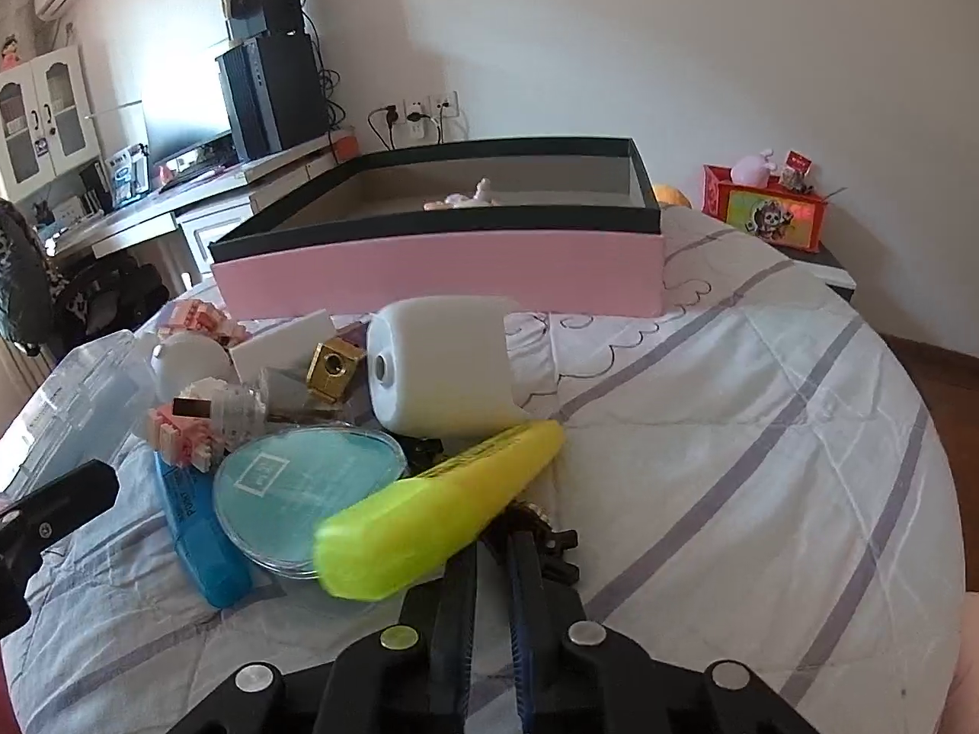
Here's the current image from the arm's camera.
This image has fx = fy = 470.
The red box or the yellow highlighter: which one is farther away from the camera?
Answer:
red box
teleop here, will the yellow highlighter fit between the pads at 0.85 centimeters open?
Answer:
no
